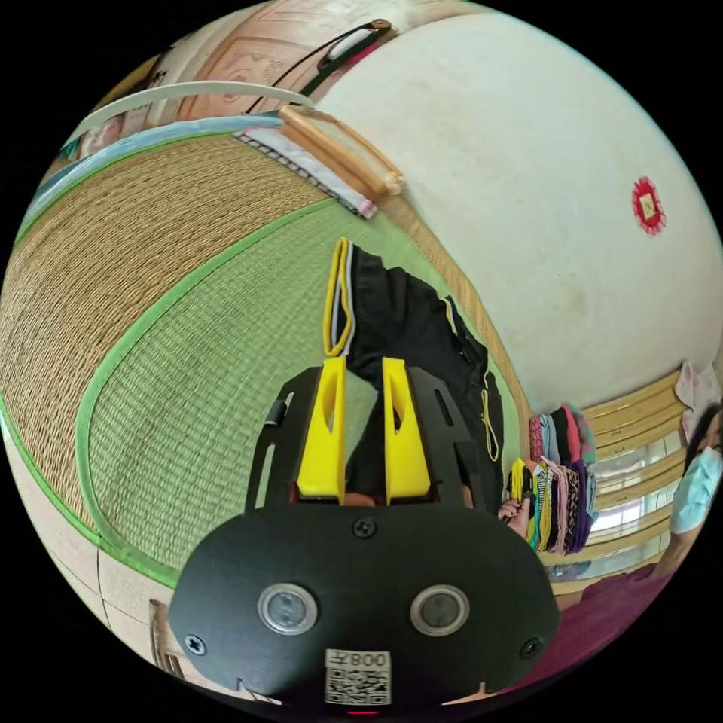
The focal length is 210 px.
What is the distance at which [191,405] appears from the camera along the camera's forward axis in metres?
0.191

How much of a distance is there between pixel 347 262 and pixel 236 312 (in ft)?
0.871

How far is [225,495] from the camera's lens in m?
0.179

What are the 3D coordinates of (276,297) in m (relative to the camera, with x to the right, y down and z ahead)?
(-0.138, -0.111, 0.309)

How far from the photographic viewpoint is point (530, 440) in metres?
1.542

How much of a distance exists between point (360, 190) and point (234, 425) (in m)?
0.756

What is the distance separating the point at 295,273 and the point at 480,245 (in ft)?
3.774

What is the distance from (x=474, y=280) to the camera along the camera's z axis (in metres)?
1.177

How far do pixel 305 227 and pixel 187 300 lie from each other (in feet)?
0.996

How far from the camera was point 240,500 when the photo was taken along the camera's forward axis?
0.607 feet

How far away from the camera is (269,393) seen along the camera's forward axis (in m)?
0.263

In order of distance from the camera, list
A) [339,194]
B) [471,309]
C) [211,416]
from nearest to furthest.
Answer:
[211,416] < [339,194] < [471,309]

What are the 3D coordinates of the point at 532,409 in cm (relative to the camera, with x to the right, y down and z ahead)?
(196.1, 47.7, 195.4)

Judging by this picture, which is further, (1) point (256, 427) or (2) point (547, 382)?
(2) point (547, 382)

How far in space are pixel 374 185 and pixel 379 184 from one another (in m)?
0.015

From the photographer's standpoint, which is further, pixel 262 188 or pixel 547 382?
pixel 547 382

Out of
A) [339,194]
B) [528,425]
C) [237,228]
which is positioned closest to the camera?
[237,228]

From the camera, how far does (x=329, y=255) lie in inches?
16.64

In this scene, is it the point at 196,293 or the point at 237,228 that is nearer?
the point at 196,293

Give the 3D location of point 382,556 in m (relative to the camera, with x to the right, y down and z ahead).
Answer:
(0.005, 0.048, 0.041)

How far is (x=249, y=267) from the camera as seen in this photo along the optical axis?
0.943 ft

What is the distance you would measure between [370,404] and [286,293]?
233 mm

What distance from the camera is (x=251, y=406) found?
242 mm
